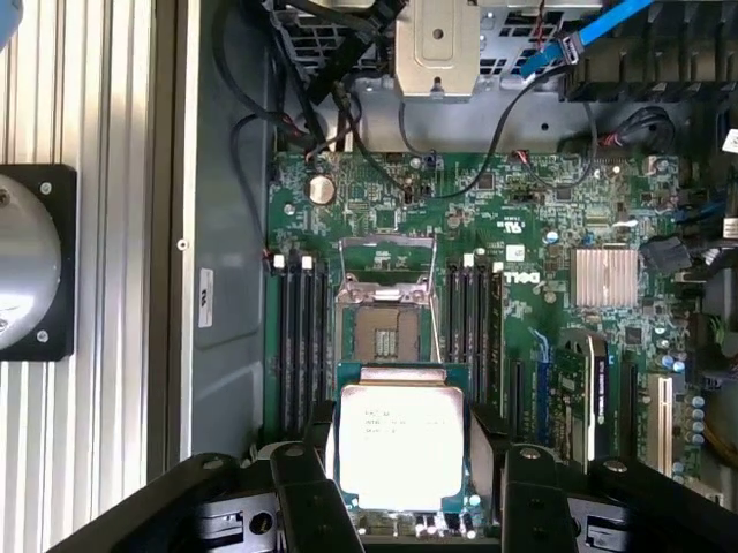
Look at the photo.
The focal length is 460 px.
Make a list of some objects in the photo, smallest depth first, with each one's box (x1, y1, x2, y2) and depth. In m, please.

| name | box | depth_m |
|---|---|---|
| blue cable | [520, 0, 653, 78] | 0.231 |
| black cable | [229, 114, 268, 255] | 0.267 |
| black cable | [211, 0, 315, 149] | 0.285 |
| black RAM slot | [488, 273, 504, 409] | 0.325 |
| silver heatsink | [572, 249, 639, 308] | 0.327 |
| black RAM slot | [618, 361, 638, 459] | 0.329 |
| black RAM slot | [507, 361, 525, 440] | 0.332 |
| black RAM slot | [474, 266, 490, 403] | 0.335 |
| black RAM slot | [444, 265, 458, 363] | 0.336 |
| green expansion card | [264, 153, 700, 476] | 0.338 |
| black RAM slot | [451, 271, 465, 363] | 0.339 |
| black RAM slot | [299, 270, 316, 432] | 0.341 |
| round metal disc | [0, 175, 61, 350] | 0.342 |
| black RAM slot | [316, 265, 330, 402] | 0.342 |
| round metal disc | [307, 175, 336, 205] | 0.342 |
| black RAM slot | [278, 270, 294, 434] | 0.343 |

